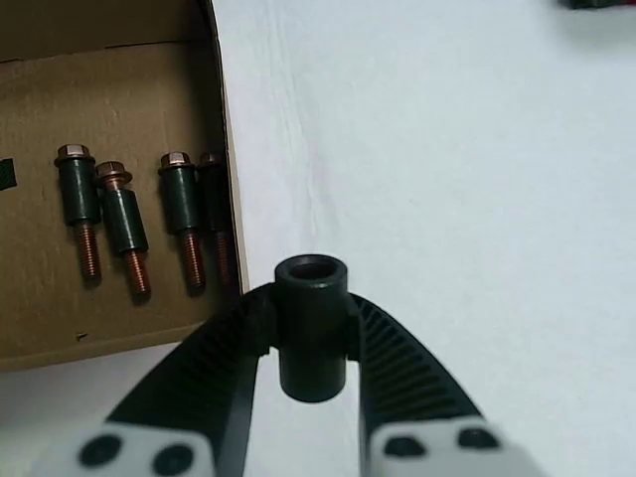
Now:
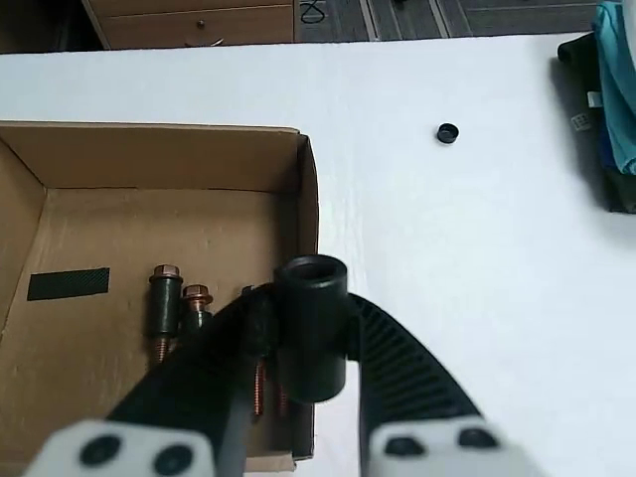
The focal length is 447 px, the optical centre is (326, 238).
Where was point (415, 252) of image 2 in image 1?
[354, 91]
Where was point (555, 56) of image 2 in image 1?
out of view
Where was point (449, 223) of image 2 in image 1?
[391, 49]
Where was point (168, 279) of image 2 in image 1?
[76, 160]
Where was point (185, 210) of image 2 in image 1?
[81, 78]
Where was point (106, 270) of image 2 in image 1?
[9, 162]
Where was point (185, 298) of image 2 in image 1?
[99, 178]
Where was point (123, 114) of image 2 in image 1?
out of view
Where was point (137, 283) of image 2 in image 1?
[46, 170]
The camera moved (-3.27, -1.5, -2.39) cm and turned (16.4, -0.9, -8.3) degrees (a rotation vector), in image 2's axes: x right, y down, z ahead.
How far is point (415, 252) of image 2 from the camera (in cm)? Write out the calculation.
In image 1: (354, 91)
Lens distortion: small
Without the rotation = (354, 91) rotated by (-16.4, 0.9, 8.3) degrees = (370, 229)
Parallax in x = 370 - 415 = -45 px
Pixels from centre = 370 - 326 = 44 px
Depth = (focal length * move right - pixels from centre * move ahead) / parallax = (447 * (-3.27) - 44 * (-2.39)) / (-45) = (-1461.69 - (-105.16)) / (-45) = -1356.53 / (-45) = 30.1 cm
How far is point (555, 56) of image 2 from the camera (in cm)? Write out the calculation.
In image 1: out of view, so can't triangulate
Depth by eye ≈ 39.0 cm
